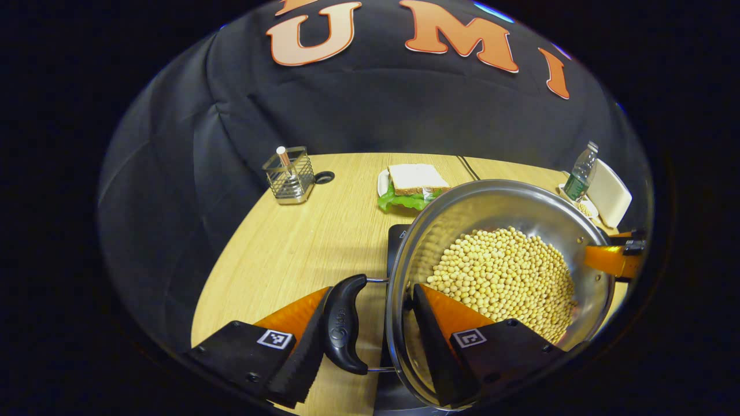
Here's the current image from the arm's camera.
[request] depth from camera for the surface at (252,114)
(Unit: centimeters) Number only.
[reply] 46.1
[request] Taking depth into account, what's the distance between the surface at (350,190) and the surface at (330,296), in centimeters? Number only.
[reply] 33.2
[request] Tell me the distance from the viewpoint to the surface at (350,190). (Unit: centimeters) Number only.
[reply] 41.8
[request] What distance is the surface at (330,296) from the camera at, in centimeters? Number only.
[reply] 10.8
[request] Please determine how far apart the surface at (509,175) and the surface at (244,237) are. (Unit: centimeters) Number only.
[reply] 73.1
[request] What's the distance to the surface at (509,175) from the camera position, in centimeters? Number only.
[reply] 44.5
